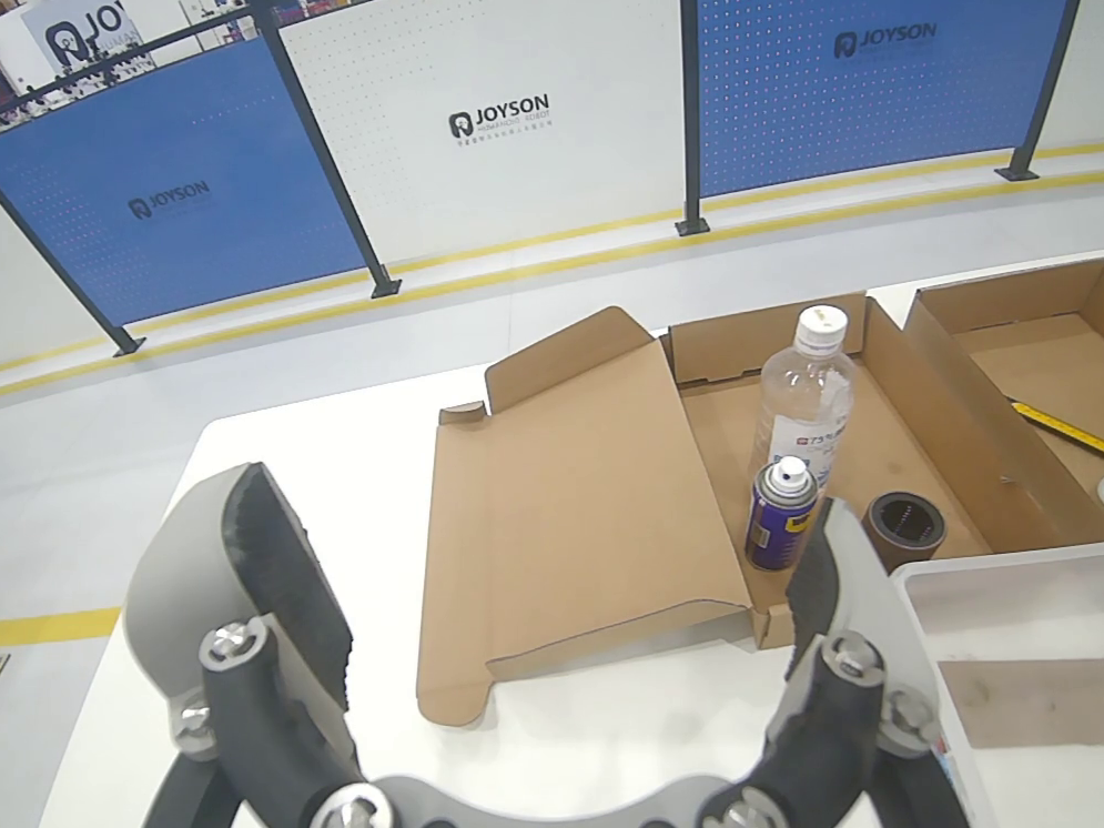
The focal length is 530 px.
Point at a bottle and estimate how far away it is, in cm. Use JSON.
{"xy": [807, 381], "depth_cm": 36.8}
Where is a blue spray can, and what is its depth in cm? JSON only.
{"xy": [782, 503], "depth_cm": 37.0}
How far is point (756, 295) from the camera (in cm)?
196.9
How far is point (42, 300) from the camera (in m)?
2.66
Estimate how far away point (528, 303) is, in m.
2.24
